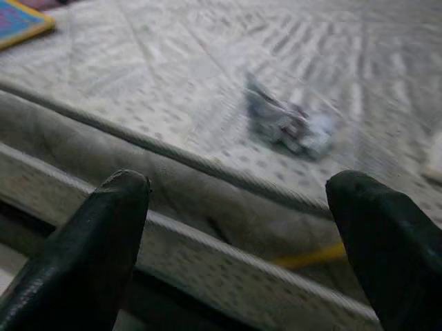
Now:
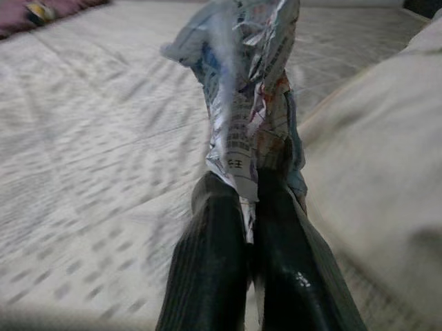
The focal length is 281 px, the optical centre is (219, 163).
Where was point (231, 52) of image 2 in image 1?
out of view
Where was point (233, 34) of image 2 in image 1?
out of view
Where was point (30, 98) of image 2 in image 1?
[191, 34]
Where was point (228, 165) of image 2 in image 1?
moved
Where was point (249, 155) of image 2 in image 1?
moved
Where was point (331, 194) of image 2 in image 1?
out of view
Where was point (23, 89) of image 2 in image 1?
[182, 27]
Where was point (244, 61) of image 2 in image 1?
out of view
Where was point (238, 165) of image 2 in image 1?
moved
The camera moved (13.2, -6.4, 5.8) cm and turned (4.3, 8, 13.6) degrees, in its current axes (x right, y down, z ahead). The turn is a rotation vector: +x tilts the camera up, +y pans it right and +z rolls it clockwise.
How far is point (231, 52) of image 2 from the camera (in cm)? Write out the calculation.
Match in image 1: out of view, so can't triangulate
Depth by eye ≈ 8.1 cm
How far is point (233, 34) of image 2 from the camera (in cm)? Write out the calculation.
Match in image 1: out of view, so can't triangulate
Depth by eye ≈ 8.1 cm
